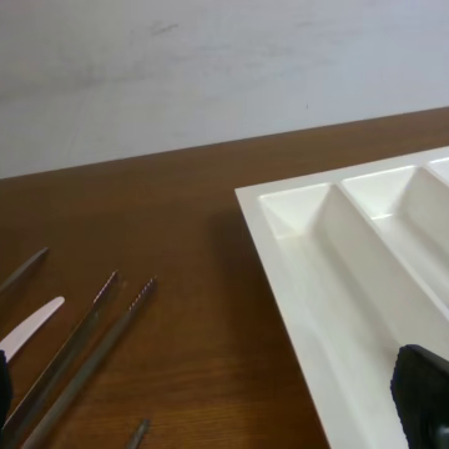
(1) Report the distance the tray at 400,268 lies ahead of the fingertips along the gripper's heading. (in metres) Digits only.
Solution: 0.171
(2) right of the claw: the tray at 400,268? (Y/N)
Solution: Y.
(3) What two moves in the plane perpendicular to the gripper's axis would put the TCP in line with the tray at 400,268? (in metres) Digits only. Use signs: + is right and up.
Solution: (0.138, -0.080)
